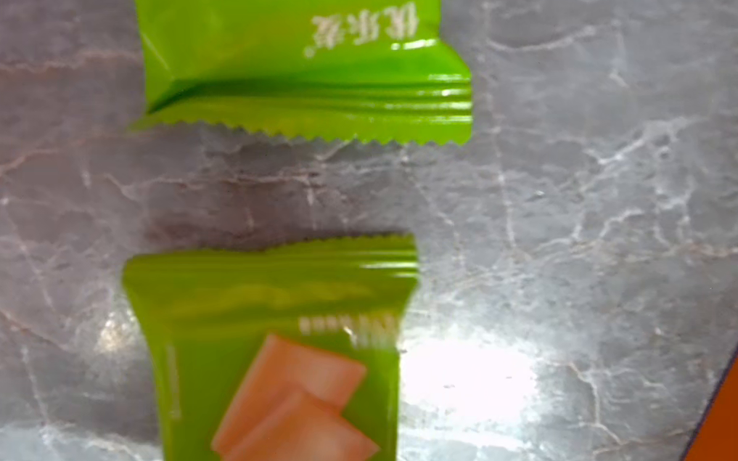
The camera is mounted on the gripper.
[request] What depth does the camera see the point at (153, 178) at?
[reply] ~3.4in
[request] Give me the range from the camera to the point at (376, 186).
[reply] ~3.7in
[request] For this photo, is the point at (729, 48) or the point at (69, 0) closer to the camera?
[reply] the point at (69, 0)
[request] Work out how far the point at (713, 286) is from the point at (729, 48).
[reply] ~1.7in
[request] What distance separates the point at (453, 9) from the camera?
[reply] ~3.5in
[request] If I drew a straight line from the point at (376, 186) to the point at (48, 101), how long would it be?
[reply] ~2.4in
